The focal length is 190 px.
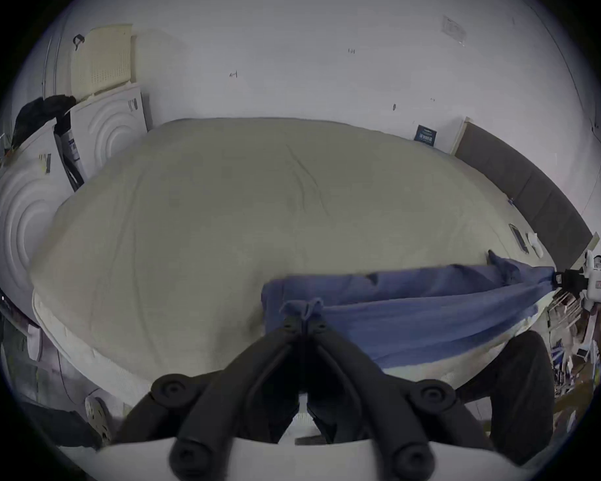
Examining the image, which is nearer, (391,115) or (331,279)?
(331,279)

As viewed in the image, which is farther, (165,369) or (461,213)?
(461,213)

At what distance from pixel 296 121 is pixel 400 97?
2.256 ft

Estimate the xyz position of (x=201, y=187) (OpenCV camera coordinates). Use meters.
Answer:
(-0.207, -0.109, 0.344)

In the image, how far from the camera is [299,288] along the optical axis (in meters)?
0.20

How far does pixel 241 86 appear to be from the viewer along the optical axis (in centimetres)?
78.4

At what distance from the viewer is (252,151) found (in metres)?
0.48

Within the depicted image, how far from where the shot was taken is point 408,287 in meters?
0.21

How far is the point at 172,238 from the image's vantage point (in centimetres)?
25.0

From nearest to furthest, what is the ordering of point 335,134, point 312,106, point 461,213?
point 461,213 → point 335,134 → point 312,106

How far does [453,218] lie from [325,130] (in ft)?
2.13

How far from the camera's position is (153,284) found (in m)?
0.20

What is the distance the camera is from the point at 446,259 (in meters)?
0.27

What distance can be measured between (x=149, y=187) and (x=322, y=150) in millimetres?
494

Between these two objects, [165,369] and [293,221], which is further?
[293,221]

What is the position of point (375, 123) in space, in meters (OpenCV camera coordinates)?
(0.465, -0.735, 0.953)

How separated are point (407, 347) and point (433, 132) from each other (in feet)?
4.73

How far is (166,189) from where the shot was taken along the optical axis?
13.16 inches

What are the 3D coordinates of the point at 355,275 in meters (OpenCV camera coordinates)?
(0.070, 0.046, 0.230)

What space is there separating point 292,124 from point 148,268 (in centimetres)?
84.1

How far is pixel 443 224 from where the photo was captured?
345 mm

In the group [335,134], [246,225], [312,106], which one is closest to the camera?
[246,225]

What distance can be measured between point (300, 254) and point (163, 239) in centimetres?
22.0
